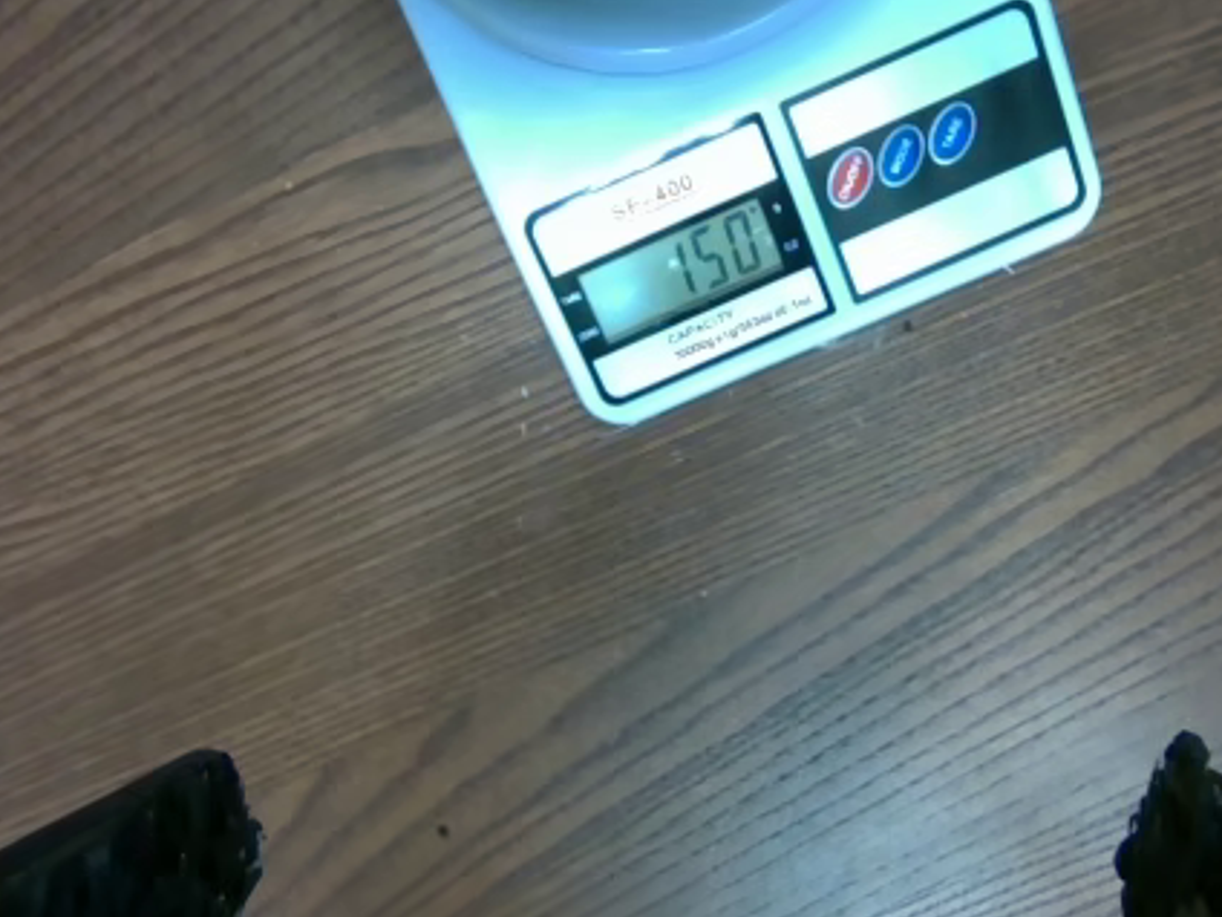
From this view, does the display located at (716, 255) appear wider than 3.9 centimetres?
no

Relative to the scale located at (773, 131), where is the display located at (716, 255) along the camera's left/right, up/down and forward/back axes?
left 1.5 centimetres; down 3.1 centimetres; forward 0.8 centimetres

